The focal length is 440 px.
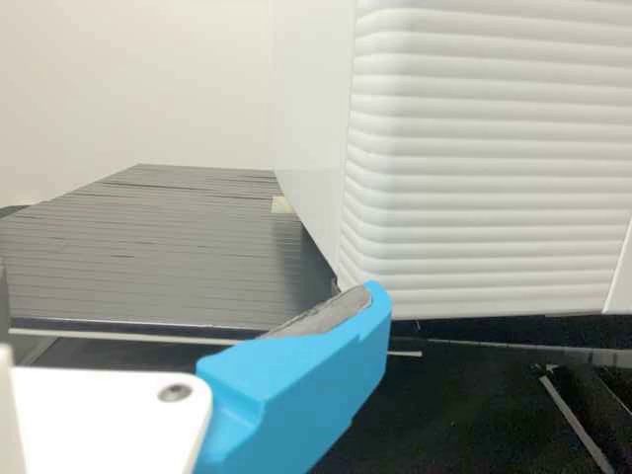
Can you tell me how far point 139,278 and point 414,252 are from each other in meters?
0.233

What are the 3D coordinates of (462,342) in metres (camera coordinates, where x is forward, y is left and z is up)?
(0.272, -0.089, -0.064)

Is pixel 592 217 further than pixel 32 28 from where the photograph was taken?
No

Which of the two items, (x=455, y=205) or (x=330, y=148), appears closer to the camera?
(x=455, y=205)

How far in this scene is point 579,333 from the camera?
0.926 ft

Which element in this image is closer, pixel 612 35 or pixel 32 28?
pixel 612 35

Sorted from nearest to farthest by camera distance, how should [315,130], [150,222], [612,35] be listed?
[612,35] → [315,130] → [150,222]

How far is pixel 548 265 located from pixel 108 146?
855 mm

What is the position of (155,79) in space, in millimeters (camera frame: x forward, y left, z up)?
(824, 295, 289)

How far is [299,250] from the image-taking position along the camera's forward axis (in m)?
0.415

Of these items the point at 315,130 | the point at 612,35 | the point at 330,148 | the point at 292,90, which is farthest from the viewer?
the point at 292,90

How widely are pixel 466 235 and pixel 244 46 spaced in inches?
28.25

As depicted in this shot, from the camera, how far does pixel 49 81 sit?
32.73 inches

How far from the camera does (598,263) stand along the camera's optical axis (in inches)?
8.19

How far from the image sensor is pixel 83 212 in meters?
0.508

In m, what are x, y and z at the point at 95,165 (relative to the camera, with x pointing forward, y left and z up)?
(0.880, 0.433, 0.139)

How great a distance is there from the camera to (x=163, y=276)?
350 millimetres

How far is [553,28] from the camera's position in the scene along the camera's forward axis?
171 millimetres

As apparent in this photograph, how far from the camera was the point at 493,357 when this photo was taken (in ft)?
0.894

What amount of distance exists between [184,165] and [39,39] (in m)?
0.333

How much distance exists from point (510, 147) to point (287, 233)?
299 millimetres

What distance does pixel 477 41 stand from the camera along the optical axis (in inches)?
6.71

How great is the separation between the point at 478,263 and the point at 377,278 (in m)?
0.046
